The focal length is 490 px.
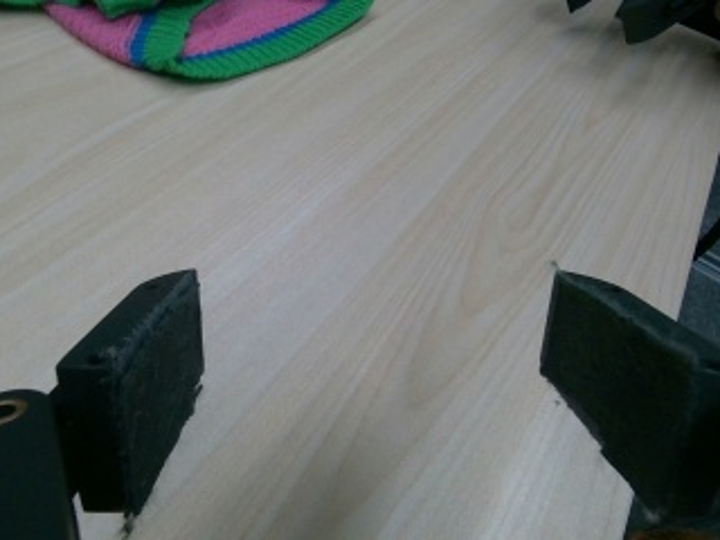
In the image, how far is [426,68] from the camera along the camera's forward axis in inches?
10.72

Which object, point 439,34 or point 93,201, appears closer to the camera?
point 93,201

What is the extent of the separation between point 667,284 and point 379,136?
0.448 ft

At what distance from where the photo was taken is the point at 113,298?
0.495 ft

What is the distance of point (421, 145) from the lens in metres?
0.230

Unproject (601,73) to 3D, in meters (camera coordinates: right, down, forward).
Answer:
(0.149, -0.122, 0.309)

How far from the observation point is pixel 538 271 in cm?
19.6

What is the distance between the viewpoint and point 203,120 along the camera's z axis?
8.25 inches

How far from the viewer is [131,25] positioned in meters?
0.225

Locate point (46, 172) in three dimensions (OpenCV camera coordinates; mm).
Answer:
(-118, -37, 175)

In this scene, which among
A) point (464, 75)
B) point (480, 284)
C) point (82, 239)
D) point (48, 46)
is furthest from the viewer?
point (464, 75)

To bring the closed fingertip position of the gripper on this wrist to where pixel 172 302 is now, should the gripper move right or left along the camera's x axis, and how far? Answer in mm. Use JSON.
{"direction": "left", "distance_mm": 35}

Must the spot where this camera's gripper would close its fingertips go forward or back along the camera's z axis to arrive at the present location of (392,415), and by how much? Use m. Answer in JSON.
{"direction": "forward", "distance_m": 0.034}

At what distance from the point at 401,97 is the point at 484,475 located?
18.2cm

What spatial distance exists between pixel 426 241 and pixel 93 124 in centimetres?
14.5

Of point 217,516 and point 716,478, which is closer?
point 716,478

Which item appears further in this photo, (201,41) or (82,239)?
(201,41)

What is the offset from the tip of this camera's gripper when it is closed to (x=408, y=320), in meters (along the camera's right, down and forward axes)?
(0.013, 0.011, 0.056)

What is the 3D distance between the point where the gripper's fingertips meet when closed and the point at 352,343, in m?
0.050

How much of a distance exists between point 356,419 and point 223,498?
0.140 feet

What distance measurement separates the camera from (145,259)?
162mm

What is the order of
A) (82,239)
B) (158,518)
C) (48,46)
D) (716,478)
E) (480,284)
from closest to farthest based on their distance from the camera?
1. (716,478)
2. (158,518)
3. (82,239)
4. (480,284)
5. (48,46)

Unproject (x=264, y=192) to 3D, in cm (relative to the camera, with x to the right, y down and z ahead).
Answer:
(-3.8, -3.1, 19.1)

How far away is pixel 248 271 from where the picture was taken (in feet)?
0.550

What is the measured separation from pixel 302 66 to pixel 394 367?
0.557 ft

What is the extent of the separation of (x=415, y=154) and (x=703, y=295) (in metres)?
1.148

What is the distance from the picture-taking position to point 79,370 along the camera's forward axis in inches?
2.42
